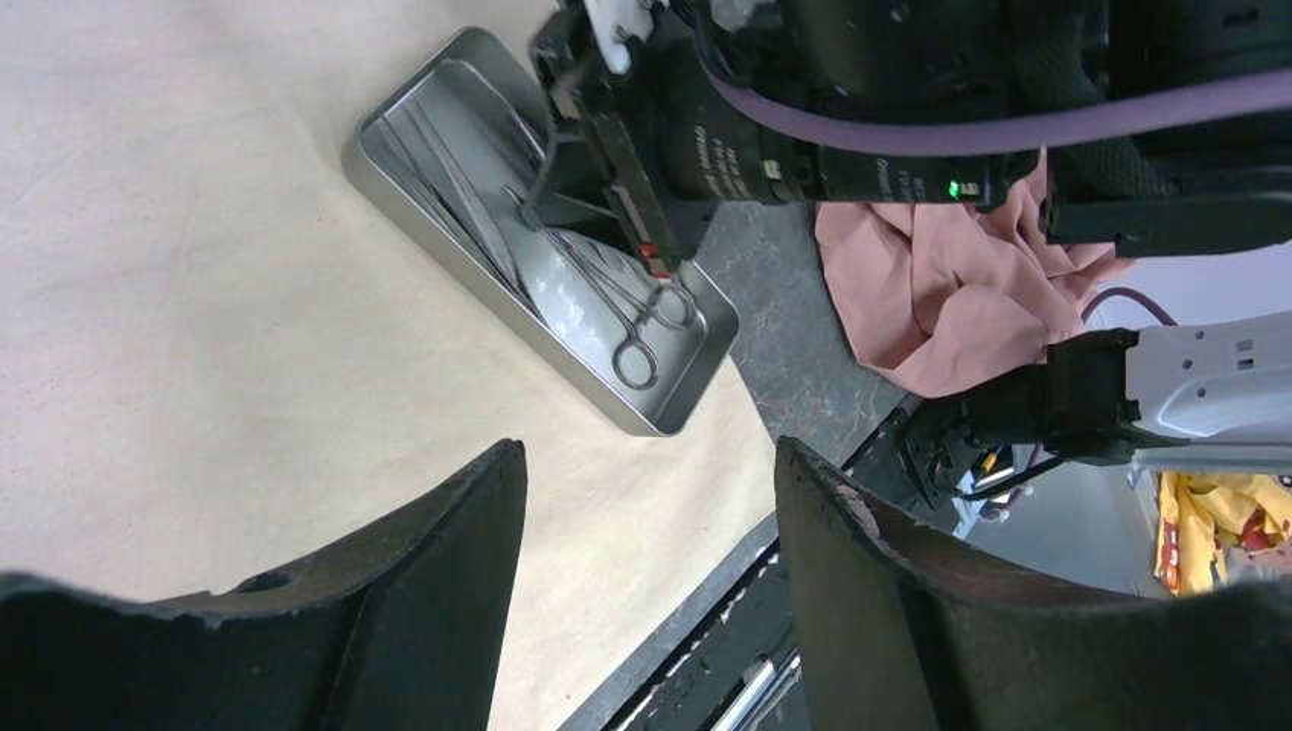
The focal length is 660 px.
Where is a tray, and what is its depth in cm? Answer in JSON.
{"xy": [473, 82], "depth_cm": 31.3}
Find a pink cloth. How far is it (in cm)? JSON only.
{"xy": [957, 293], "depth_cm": 48.6}
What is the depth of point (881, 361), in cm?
47.2
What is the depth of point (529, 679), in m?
0.305
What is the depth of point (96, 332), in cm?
22.2
